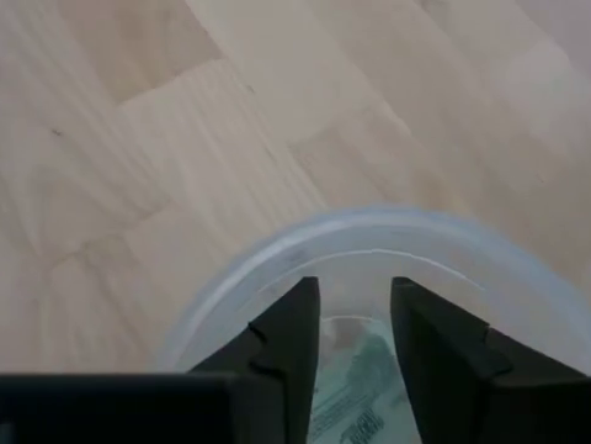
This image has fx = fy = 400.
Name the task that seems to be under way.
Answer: Picking up or placing a packet.
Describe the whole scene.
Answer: A round, translucent container sits on a pale wooden surface, with a greenish packet with printing on it inside. Two black gripper fingers reach in from the bottom edge of the view. The picture is slightly blurry.
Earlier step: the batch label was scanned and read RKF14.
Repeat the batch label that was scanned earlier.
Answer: The batch label was RKF14.
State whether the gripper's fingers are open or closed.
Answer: The gripper's fingers are open, with a gap between them.
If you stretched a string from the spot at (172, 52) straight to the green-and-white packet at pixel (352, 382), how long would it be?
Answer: Approximately 151 millimetres.
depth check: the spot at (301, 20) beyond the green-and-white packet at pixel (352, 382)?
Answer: Yes.
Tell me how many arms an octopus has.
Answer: An octopus has eight arms.
